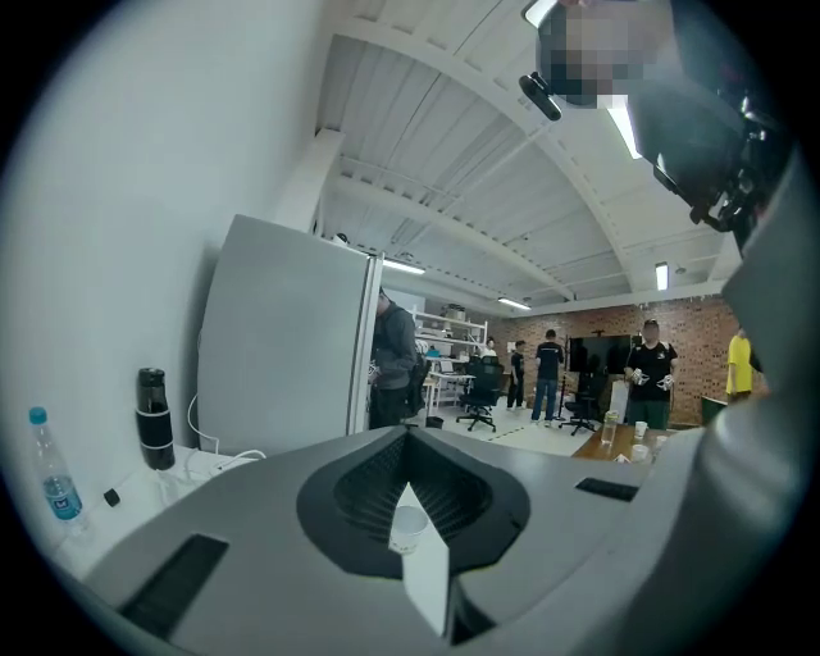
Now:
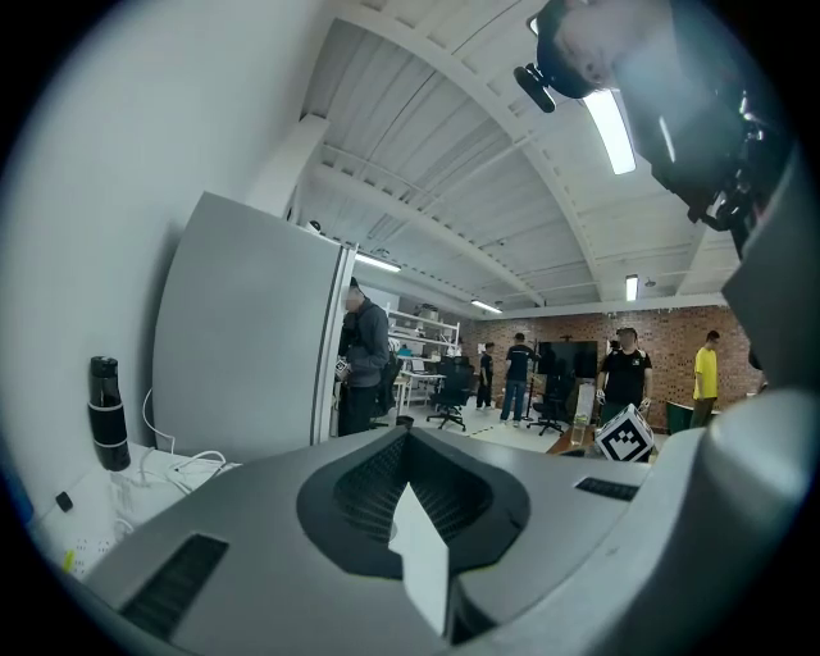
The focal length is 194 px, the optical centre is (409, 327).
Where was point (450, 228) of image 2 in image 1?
[472, 227]
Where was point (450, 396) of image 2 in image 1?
[480, 396]
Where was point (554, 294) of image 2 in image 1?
[583, 287]
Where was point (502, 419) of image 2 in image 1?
[534, 419]
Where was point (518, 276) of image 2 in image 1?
[545, 270]
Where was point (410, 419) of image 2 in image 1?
[439, 420]
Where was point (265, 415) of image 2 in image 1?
[305, 416]
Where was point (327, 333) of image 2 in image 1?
[359, 341]
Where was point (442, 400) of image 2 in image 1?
[472, 400]
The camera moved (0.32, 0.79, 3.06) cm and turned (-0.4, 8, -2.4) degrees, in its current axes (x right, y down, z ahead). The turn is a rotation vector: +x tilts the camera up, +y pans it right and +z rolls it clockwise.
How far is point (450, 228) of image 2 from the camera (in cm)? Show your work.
Same point in image 1: (472, 227)
Lens distortion: too large to triangulate
Depth by eye ≈ 257.3 cm
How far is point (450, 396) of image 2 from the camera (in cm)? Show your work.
Same point in image 1: (480, 396)
Lens distortion: small
Corrected for the turn = (480, 396) rotated by (0.4, -8, 2.4) degrees = (448, 394)
Disparity in x = 448 − 450 = -2 px, too small to triangulate
Depth by eye ≈ 309.5 cm
